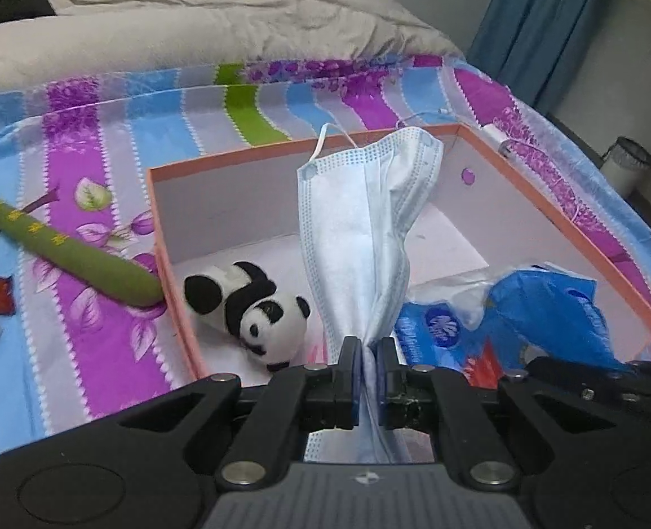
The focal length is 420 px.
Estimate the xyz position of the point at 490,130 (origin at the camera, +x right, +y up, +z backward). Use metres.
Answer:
(0.268, 0.221, -0.631)

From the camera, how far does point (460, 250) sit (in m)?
0.48

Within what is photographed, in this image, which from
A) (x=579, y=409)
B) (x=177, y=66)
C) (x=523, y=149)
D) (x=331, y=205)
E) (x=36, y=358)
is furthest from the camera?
(x=523, y=149)

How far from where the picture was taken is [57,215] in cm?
39.4

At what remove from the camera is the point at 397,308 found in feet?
0.56

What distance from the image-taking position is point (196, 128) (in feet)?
1.74

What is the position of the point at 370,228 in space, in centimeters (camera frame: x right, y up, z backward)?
(2.0, 1.6, -18.7)

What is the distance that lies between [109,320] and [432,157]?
0.31m

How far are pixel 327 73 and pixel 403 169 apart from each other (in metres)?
0.55

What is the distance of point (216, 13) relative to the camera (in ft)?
1.99

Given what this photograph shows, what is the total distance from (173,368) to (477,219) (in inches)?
14.26

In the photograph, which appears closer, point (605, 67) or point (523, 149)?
point (523, 149)

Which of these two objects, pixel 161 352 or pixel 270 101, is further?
pixel 270 101

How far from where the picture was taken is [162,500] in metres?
0.05

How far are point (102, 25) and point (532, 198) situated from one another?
0.65 metres

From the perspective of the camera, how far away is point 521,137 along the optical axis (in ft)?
2.21

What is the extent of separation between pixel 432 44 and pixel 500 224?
0.60 m

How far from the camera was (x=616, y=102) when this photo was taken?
173.4 centimetres

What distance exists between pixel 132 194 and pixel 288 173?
19.7 cm

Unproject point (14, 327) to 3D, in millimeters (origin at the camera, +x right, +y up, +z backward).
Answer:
(-294, -61, -313)

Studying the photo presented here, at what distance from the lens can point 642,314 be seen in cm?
29.9

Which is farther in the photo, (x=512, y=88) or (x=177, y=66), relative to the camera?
(x=512, y=88)

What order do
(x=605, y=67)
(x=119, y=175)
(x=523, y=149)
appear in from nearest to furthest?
(x=119, y=175)
(x=523, y=149)
(x=605, y=67)
